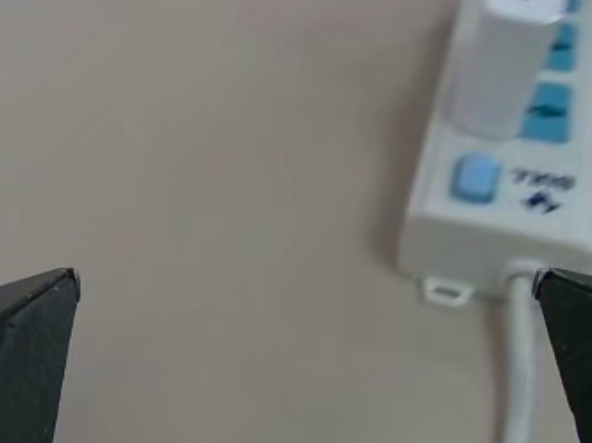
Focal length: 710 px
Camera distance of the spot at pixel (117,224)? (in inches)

10.5 in.

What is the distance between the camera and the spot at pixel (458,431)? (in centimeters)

It's about 21.2 cm away.

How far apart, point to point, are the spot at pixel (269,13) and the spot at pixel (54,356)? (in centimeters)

roughly 29.4 cm

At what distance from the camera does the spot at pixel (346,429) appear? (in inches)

Maybe 8.3 in.

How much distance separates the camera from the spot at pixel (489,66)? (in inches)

That's 8.7 in.

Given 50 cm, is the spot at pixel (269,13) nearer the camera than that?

yes

